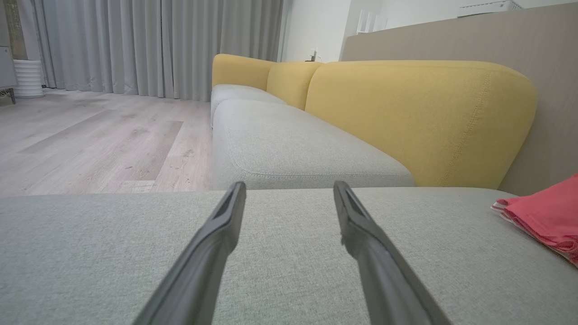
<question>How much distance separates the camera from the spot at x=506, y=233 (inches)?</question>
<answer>Roughly 11.9 in</answer>
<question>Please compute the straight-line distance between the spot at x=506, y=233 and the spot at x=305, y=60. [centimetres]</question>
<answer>Roughly 244.2 cm</answer>
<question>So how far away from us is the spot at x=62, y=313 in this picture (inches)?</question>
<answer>Roughly 5.3 in</answer>
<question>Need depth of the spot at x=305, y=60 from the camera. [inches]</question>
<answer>Roughly 93.2 in</answer>
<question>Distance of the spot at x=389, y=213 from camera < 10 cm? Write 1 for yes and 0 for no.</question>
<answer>0</answer>
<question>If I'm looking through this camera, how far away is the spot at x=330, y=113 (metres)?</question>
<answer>Roughly 1.231 m</answer>
